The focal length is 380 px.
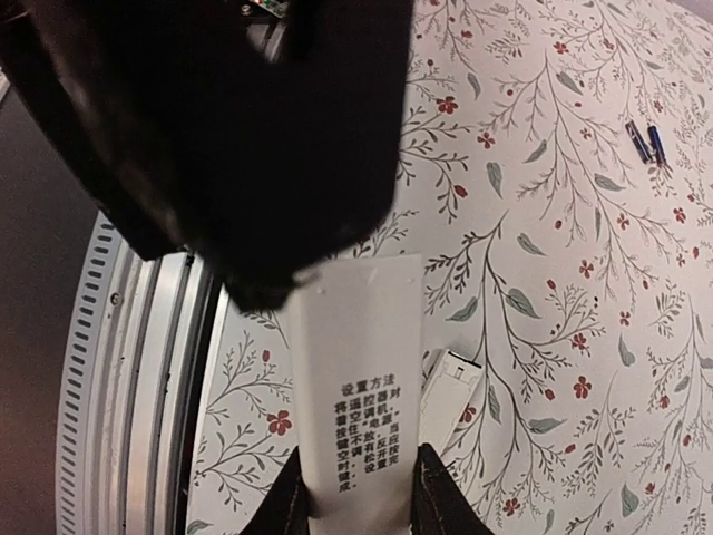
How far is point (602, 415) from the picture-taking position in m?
0.239

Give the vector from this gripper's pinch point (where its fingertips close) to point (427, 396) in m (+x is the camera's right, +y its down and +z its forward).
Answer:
(0.043, 0.031, 0.136)

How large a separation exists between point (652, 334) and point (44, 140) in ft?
2.125

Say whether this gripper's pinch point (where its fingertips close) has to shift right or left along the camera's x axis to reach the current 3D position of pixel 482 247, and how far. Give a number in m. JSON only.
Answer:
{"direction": "right", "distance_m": 0.091}

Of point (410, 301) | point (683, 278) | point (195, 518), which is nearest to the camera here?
point (410, 301)

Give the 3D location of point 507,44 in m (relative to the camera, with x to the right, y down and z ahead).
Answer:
(0.149, -0.220, 0.316)

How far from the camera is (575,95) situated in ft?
0.987

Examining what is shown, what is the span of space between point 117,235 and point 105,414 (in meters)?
0.153

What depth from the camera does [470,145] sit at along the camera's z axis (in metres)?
0.291

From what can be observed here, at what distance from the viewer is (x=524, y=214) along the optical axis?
277 mm

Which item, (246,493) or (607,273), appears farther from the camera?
(607,273)

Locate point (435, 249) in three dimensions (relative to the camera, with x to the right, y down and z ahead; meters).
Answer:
(0.056, -0.011, 0.274)

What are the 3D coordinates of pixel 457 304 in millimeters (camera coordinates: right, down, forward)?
(71, 29, 264)

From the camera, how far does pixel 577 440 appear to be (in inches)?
9.30

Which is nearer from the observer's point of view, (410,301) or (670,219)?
(410,301)

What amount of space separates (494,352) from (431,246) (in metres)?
0.089

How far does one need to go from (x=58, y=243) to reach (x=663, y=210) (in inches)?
22.63

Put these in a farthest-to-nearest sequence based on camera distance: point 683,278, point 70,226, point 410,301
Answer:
point 70,226 → point 683,278 → point 410,301

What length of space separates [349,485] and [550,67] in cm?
39.1

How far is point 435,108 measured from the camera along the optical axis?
0.300m

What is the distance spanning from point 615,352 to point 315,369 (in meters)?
0.287

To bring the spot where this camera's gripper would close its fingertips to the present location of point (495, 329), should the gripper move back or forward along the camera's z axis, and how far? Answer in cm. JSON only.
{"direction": "forward", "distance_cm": 16.6}

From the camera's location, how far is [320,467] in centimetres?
6.6

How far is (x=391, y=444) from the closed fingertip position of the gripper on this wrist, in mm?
27

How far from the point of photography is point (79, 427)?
0.821 feet

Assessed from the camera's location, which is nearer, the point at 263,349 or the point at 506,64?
the point at 263,349

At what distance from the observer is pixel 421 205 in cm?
28.2
